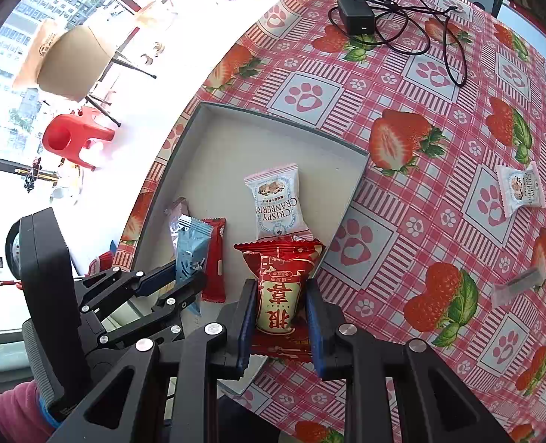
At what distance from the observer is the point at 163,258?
278mm

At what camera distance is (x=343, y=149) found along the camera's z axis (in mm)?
200

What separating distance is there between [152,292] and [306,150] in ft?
0.675

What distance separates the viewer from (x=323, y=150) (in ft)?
0.738

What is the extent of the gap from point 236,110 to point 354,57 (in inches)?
6.51

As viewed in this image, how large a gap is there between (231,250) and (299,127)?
0.146 m

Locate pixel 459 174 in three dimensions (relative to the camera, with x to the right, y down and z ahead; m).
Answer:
(0.193, -0.050, 0.178)

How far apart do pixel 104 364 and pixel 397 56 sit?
1.355ft

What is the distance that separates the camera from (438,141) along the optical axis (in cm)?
18.7

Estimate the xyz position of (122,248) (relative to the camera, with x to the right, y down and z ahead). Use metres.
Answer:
(-0.221, 0.038, 0.284)

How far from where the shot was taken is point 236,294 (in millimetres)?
239

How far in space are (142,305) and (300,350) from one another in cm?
26.7

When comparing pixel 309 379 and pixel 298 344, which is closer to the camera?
pixel 298 344

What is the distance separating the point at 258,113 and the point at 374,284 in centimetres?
20.5

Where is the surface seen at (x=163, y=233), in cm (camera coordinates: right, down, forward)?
(-14.5, 1.5, 28.0)

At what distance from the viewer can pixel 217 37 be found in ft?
3.406

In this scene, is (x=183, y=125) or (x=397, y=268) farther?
(x=183, y=125)

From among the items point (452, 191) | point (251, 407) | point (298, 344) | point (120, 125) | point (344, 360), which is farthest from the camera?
point (120, 125)

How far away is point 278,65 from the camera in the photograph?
0.257 metres

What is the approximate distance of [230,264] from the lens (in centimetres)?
24.4

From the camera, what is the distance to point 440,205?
18.4 cm

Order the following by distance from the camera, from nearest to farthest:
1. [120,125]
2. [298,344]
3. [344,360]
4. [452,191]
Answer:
[344,360] → [298,344] → [452,191] → [120,125]

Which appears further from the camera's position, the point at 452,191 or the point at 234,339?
the point at 452,191
